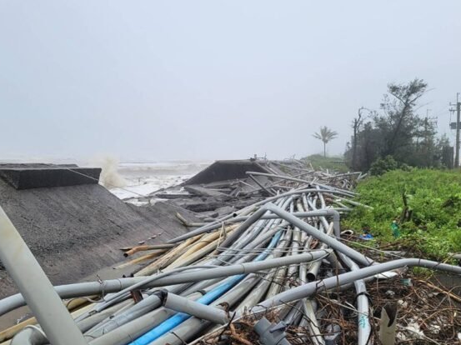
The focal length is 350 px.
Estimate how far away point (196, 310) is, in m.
1.776
